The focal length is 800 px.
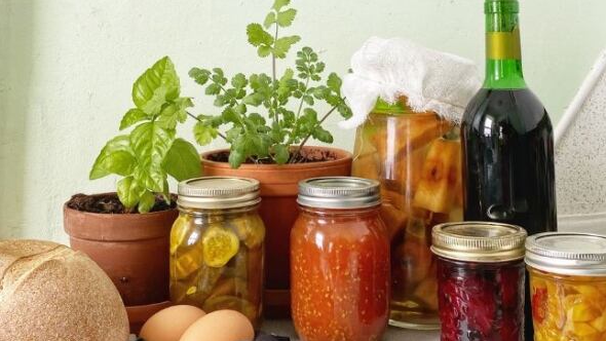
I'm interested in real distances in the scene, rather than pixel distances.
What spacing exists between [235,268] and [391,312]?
0.24 metres

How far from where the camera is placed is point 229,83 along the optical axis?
1418mm

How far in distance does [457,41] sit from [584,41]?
0.25 metres

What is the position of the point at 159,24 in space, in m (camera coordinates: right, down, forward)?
(-0.24, -0.24, 1.33)

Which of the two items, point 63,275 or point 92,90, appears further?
point 92,90

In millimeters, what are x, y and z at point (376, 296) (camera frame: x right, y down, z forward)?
(89, 153, 967)

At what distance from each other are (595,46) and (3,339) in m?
1.18

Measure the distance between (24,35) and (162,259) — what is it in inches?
18.7

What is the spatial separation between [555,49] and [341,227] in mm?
730

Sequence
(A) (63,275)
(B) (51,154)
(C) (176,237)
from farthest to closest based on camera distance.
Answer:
(B) (51,154)
(C) (176,237)
(A) (63,275)

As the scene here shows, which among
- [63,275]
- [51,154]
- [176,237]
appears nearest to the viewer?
[63,275]

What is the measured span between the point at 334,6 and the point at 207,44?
23cm

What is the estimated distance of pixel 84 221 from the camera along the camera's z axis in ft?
3.38

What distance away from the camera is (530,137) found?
0.91 m

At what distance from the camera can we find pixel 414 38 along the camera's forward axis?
1.42m

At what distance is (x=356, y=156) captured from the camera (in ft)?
3.76

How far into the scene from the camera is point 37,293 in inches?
31.7

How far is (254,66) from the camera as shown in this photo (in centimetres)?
137

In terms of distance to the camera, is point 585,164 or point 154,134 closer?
point 154,134

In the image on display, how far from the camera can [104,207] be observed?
109 cm

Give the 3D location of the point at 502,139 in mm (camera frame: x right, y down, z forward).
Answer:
(227, -36, 910)

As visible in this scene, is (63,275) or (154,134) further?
(154,134)

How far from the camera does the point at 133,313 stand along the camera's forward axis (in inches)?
41.1
